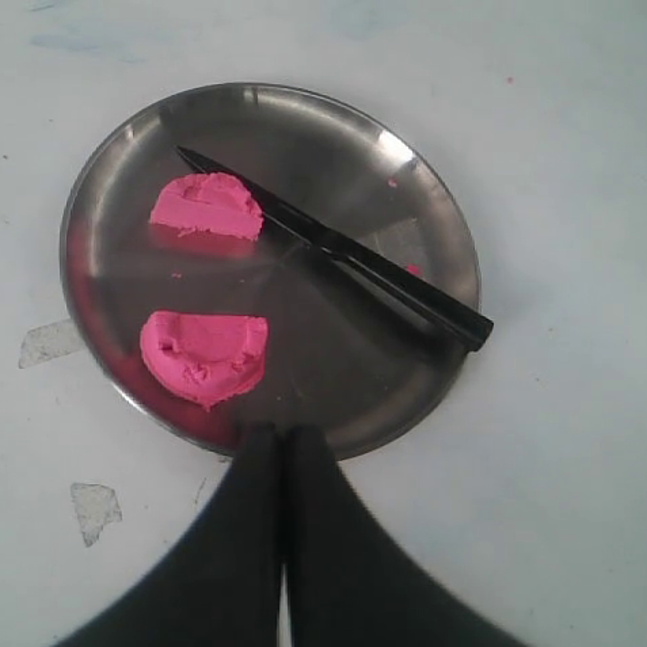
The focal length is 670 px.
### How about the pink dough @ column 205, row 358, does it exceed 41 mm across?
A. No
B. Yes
B.

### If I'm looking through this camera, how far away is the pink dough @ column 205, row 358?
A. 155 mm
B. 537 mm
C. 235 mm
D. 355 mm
D.

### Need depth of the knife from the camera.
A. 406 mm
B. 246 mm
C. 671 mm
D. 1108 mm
A.

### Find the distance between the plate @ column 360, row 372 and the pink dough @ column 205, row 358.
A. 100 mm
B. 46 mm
A.

